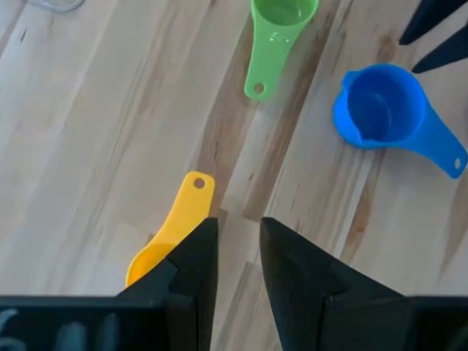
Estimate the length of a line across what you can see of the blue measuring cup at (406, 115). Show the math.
Physical size: about 10.5 cm
Opposite edges: (339, 94), (449, 130)
Size in pixels = sqrt((449 - 339)^2 + (130 - 94)^2) = 116 px
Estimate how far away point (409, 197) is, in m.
0.327
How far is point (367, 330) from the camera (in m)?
0.046
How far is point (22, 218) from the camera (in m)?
0.311
